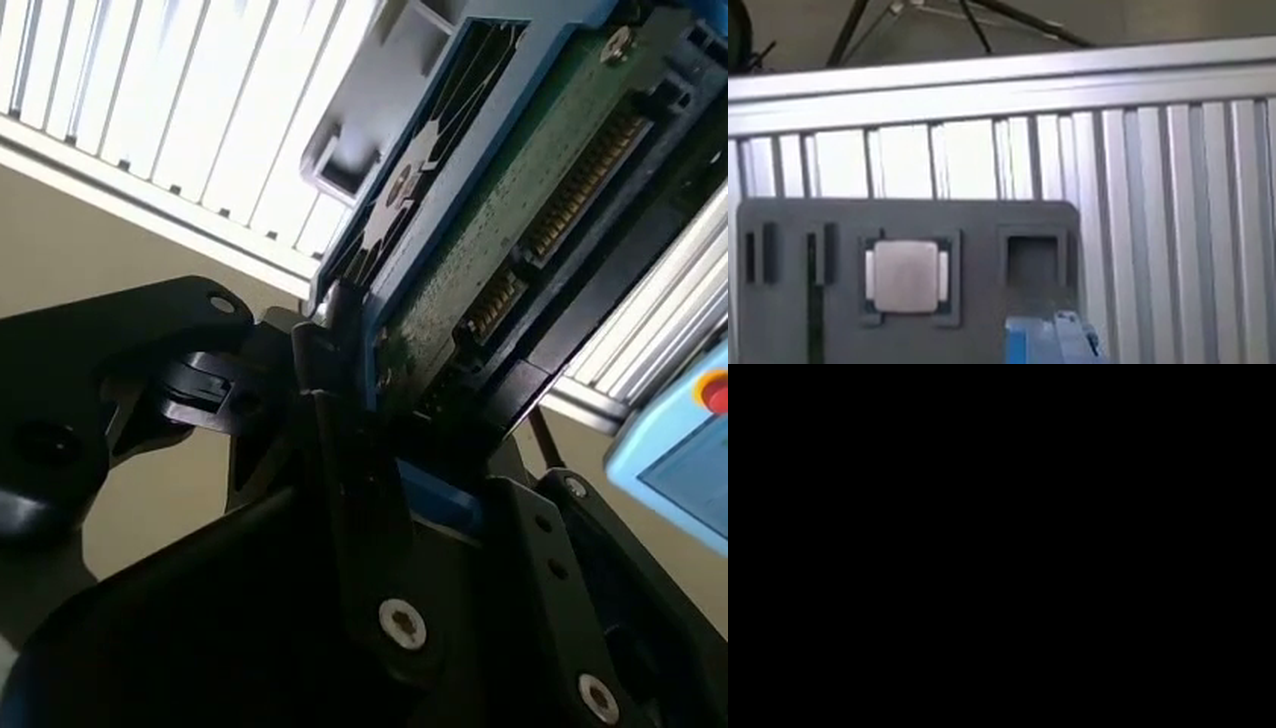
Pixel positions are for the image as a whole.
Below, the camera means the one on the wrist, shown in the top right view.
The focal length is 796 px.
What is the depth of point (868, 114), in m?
0.483
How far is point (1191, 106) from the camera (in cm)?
48.6
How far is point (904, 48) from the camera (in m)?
1.244
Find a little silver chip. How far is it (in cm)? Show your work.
Location: (906, 277)
Edges: (864, 277), (948, 277)
Span in the image = 948 - 864 = 84 px
Physical span ≈ 5.0 cm
Depth = focal length * physical span / span in the image = 796 * 5.0 / 84 = 47.4 cm
